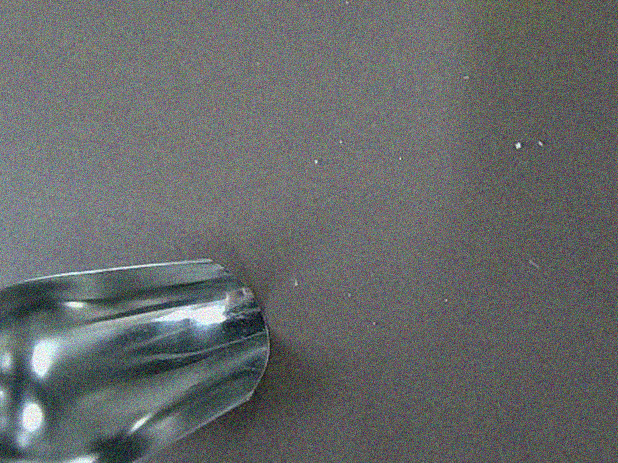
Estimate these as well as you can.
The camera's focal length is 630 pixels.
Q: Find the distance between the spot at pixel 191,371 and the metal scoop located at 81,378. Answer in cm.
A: 5.1 cm.
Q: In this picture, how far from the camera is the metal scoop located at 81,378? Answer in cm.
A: 29.4 cm.
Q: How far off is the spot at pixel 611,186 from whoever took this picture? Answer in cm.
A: 31.0 cm.
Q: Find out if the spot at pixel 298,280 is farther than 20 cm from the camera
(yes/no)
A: Yes.
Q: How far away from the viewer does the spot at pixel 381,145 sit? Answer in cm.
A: 32.5 cm.
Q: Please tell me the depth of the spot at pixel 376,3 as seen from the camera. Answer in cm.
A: 33.6 cm.
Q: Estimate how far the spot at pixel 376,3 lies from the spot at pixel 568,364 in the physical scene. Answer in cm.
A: 21.1 cm.
